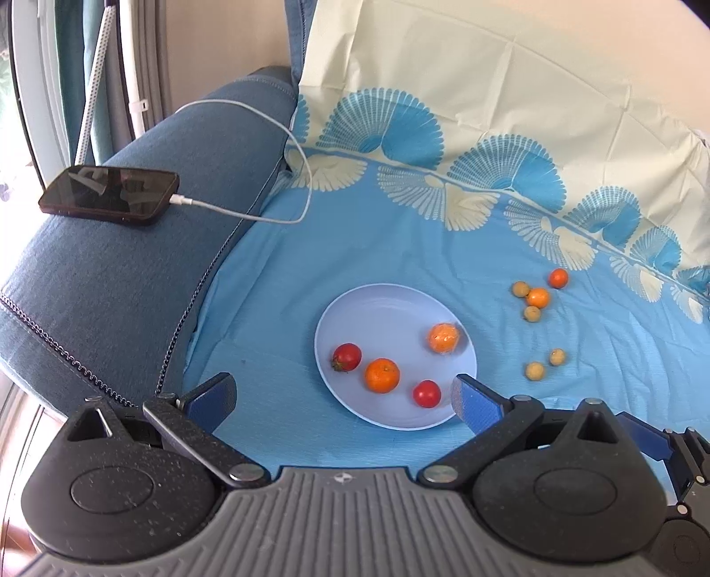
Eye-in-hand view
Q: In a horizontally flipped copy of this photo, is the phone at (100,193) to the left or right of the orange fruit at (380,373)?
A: Right.
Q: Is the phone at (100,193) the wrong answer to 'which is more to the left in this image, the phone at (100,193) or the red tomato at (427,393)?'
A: No.
